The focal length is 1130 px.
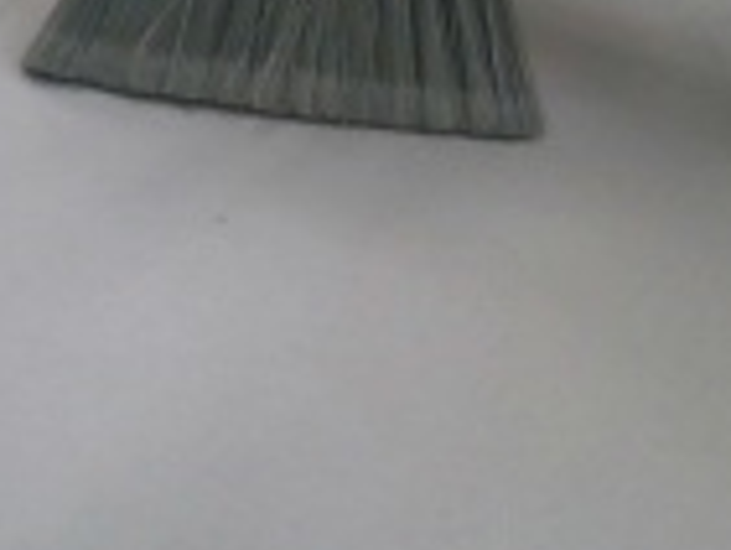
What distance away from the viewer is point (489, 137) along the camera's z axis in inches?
12.82

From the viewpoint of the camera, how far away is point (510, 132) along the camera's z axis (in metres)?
0.33

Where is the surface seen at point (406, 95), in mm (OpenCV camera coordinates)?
(10, -49, 313)

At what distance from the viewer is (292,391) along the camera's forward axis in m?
0.24

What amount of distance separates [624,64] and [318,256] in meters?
0.16

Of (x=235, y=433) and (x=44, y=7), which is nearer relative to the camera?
(x=235, y=433)

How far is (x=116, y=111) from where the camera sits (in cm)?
29.1

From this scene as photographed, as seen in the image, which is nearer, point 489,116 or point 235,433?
point 235,433

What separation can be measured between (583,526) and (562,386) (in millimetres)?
36

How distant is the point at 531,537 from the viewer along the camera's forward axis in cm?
22.8

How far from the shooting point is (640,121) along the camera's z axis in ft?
1.16

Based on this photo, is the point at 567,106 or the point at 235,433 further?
the point at 567,106

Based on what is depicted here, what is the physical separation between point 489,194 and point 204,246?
0.273 ft

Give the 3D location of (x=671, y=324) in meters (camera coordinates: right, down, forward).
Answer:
(0.071, 0.011, 0.286)

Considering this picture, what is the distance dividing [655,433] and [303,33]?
0.442ft

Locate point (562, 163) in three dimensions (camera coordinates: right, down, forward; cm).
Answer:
(5.3, -3.2, 32.6)

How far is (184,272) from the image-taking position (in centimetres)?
25.4

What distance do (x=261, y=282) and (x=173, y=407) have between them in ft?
0.14

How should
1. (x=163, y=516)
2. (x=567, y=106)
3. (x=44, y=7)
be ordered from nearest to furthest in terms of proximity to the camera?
(x=163, y=516), (x=44, y=7), (x=567, y=106)

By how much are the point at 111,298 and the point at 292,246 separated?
49mm

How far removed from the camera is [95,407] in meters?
0.22

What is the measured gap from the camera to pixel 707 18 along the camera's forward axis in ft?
1.38

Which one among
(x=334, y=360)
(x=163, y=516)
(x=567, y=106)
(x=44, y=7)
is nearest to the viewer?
(x=163, y=516)
